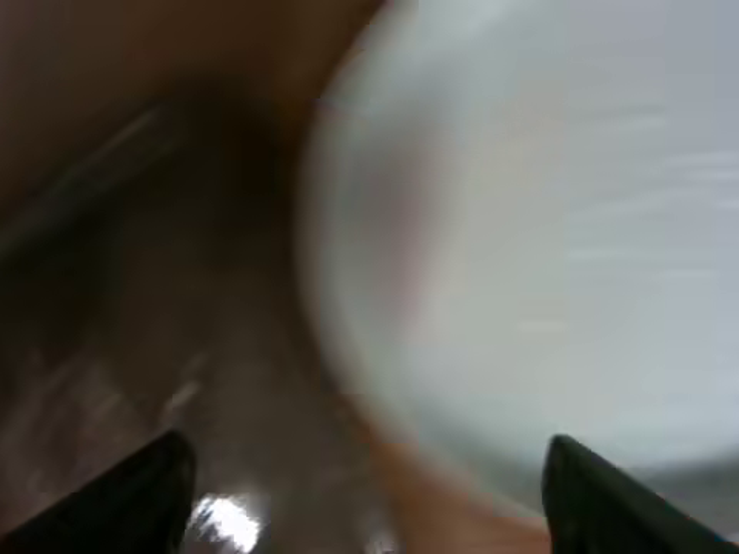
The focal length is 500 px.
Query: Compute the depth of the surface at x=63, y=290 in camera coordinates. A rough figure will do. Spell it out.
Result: Twenty-seven centimetres.
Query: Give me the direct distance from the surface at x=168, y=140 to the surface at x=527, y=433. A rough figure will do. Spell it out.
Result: Twenty centimetres.
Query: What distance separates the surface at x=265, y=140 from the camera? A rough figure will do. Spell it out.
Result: Twenty-one centimetres.
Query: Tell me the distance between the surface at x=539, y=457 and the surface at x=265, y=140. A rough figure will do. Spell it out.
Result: Seventeen centimetres.
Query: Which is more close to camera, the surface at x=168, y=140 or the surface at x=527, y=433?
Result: The surface at x=527, y=433.
